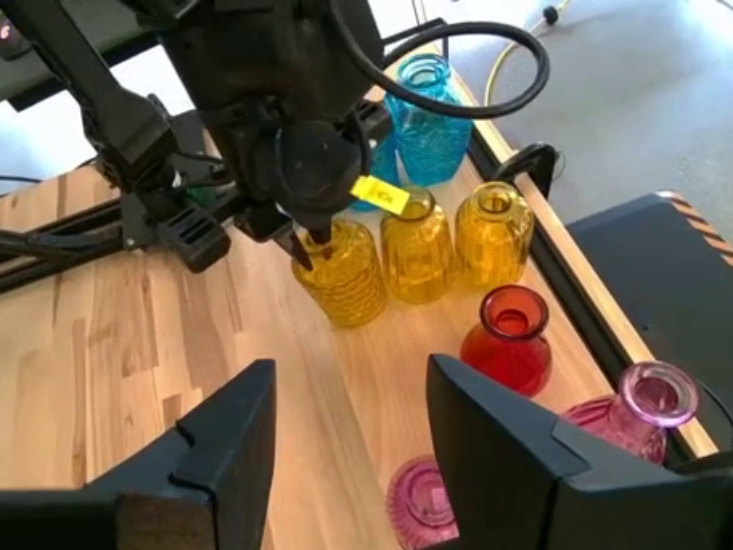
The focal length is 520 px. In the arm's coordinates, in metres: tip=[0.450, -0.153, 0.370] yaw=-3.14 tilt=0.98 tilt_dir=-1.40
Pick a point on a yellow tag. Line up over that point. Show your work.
Yellow tag: pixel (378, 192)
Going straight down, the gripper lands at: (420, 548)
Error right in the picture ≈ 0.001 m
Error up in the picture ≈ 0.200 m
Picture right, in the arm's axes = (cos(yaw), sin(yaw)) = (cos(-3.14), sin(-3.14)) = (-1.000, -0.002)
Picture up, in the arm's axes = (-sin(yaw), cos(yaw)) = (0.002, -1.000)
Move = error right * picture right + error up * picture up = 0.001 * (-1.000, -0.002) + 0.200 * (0.002, -1.000) = (-0.001, -0.200) m
New position = tip + move = (0.450, -0.153) + (-0.001, -0.200) = (0.449, -0.353) m
Distance to move = sqrt((-0.001)^2 + (-0.200)^2) = 0.200 m
Already lined up (within 0.02 m)? 0.200 >= 0.02, so no
